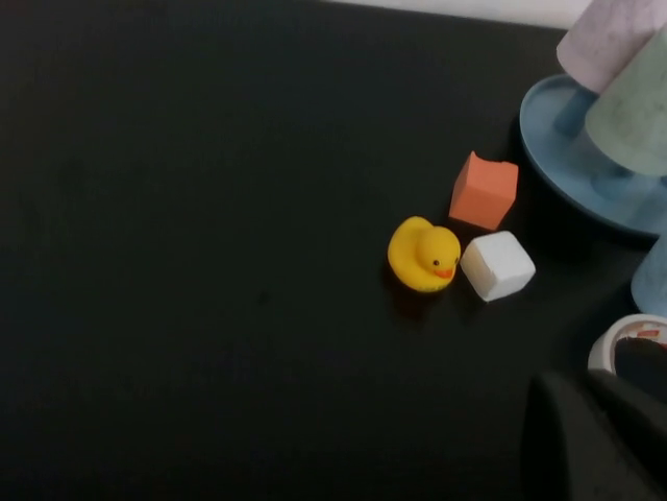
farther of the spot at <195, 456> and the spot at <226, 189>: the spot at <226, 189>
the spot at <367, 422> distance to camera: 33.7 centimetres
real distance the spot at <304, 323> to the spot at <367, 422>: 6.9 centimetres
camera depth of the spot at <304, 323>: 37.0 centimetres
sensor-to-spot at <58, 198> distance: 39.6 centimetres
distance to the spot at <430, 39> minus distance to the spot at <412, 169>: 12.3 centimetres
